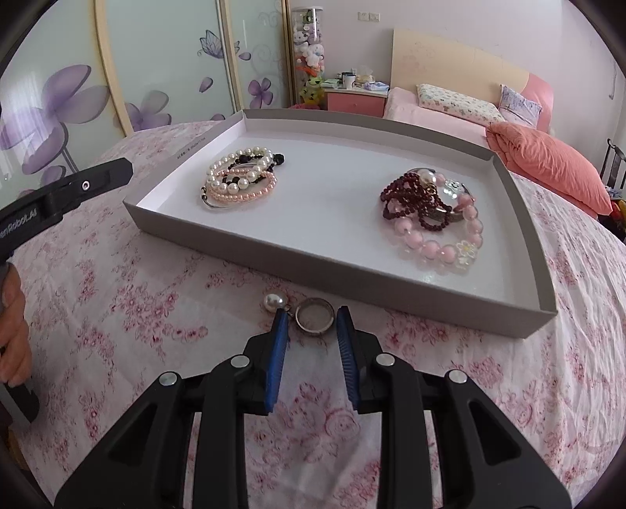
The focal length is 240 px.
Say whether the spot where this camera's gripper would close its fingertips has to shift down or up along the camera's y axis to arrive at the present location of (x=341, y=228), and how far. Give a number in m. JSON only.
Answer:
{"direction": "up", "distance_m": 0.055}

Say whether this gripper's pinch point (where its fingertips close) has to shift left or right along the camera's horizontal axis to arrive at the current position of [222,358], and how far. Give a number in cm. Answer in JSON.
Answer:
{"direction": "left", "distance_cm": 4.9}

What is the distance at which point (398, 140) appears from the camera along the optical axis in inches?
9.45

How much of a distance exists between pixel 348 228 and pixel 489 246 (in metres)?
0.117

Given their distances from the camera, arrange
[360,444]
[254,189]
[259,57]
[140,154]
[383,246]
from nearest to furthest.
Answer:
[360,444], [383,246], [254,189], [140,154], [259,57]

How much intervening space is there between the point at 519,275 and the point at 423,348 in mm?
101

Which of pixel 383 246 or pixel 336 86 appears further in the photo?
pixel 336 86

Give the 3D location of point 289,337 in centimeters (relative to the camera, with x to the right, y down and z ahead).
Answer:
(-1.2, 4.4, 12.4)

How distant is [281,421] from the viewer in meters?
0.095

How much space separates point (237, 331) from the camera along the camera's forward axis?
126 mm

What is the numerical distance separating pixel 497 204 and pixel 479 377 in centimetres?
17.0

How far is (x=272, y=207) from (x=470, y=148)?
8.97 inches

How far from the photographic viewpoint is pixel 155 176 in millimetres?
187

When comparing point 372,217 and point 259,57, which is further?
point 259,57

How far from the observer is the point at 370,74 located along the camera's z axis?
1.511 meters

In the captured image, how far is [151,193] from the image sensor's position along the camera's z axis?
18.7 cm

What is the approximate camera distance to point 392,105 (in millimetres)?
1247

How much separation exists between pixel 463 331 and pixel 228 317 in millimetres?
139

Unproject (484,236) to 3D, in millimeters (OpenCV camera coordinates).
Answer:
(141, -15, 161)

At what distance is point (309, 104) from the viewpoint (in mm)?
1737

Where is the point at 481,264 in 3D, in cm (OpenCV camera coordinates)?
(12.3, 0.8, 14.4)

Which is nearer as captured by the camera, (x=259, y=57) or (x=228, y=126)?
(x=228, y=126)

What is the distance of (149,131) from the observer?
40.4 centimetres

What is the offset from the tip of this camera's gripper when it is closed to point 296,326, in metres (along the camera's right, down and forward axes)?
(-0.010, 0.003, -0.001)

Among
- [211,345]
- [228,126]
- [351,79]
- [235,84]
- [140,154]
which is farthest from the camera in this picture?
[351,79]

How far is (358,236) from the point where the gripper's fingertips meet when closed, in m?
0.068

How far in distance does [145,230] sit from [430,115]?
4.986ft
